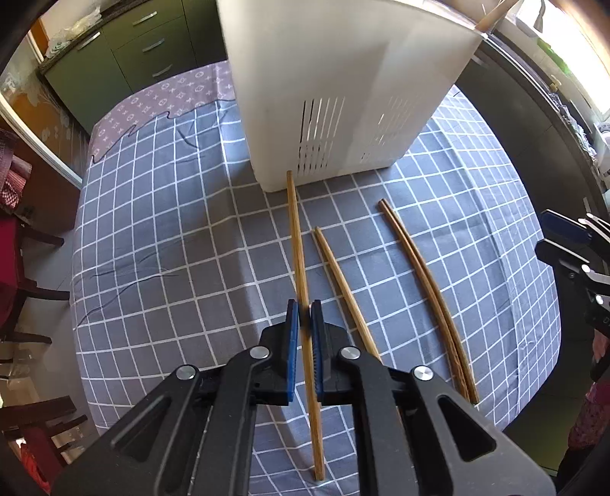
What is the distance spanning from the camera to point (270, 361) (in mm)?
77

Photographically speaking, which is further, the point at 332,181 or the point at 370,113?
the point at 332,181

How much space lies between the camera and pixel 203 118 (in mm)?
211

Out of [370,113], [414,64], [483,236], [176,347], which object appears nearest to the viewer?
[414,64]

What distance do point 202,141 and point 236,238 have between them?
11.3 centimetres

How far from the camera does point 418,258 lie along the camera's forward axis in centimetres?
18.2

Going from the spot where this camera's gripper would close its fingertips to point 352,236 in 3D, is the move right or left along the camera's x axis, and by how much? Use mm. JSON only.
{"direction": "right", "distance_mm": 40}

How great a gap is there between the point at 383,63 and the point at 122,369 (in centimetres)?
28.4

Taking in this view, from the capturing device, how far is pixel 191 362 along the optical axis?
151 mm

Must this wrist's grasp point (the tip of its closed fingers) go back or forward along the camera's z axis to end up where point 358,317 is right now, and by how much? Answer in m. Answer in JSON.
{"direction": "forward", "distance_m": 0.032}

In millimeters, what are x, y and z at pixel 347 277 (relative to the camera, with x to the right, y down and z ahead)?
(34, 21, 176)

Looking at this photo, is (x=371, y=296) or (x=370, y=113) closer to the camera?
(x=370, y=113)

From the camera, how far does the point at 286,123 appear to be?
114 mm

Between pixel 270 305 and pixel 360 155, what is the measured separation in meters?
0.134

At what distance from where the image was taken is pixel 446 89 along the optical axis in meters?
0.103

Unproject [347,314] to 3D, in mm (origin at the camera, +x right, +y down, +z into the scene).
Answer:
(33, 48, 169)

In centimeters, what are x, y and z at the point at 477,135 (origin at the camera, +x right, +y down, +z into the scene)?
(25.5, -16.7, 24.1)

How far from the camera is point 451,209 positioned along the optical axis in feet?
0.656

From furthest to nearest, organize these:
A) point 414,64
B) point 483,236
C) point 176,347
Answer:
point 483,236
point 176,347
point 414,64

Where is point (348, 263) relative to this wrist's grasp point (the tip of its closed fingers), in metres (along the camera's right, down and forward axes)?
(0.036, -0.024, 0.049)

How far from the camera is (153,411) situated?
0.153 ft

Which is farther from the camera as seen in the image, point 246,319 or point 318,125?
point 246,319

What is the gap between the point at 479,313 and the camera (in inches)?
6.86

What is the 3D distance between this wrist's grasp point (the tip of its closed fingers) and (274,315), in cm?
4.3

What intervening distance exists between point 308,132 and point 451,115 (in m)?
0.271

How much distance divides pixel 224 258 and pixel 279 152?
8.9 centimetres

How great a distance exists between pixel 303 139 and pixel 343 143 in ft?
0.105
